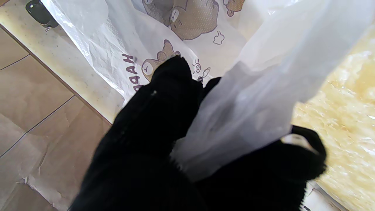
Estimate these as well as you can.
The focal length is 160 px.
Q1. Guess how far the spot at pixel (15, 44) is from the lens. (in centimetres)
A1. 52.2

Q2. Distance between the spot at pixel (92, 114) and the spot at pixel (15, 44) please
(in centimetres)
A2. 36.6

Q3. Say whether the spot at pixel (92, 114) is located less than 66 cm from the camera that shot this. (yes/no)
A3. Yes

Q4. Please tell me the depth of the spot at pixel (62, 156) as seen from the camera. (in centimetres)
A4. 43.7

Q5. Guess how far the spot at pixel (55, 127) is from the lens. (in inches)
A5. 18.0

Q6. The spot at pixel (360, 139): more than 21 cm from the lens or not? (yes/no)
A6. Yes

